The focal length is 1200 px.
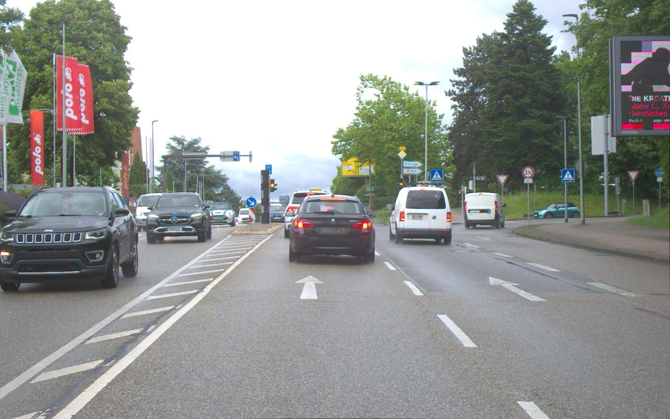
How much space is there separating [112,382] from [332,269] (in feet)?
47.8

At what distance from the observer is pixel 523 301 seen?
1712cm

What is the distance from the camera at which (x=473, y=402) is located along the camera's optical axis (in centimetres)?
883

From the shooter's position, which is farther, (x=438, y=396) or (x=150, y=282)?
(x=150, y=282)

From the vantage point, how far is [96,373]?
392 inches

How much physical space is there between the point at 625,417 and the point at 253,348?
4287mm

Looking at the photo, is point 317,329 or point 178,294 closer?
point 317,329

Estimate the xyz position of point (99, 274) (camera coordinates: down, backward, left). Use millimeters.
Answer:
(1091, -19029, 3704)

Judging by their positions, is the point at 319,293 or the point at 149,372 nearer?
the point at 149,372

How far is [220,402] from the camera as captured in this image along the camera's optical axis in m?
8.74

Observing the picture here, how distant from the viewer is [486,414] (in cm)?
832

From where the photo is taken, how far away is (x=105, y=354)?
1100 centimetres

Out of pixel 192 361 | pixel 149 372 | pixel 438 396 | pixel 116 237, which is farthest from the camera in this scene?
pixel 116 237

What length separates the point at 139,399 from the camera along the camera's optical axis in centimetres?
874

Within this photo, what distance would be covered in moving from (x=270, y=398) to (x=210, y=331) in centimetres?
449

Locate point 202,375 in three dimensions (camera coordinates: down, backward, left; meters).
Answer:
(1.40, -9.90, 1.08)

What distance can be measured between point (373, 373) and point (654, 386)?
2.31m

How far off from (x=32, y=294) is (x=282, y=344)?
24.4 feet

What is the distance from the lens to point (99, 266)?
19.1 m

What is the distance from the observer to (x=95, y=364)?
10.5 metres

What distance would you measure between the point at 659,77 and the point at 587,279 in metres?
12.8

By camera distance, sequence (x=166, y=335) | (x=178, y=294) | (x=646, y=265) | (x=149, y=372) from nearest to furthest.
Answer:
1. (x=149, y=372)
2. (x=166, y=335)
3. (x=178, y=294)
4. (x=646, y=265)

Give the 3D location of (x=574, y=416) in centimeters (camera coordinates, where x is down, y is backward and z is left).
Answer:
(147, -837, -169)
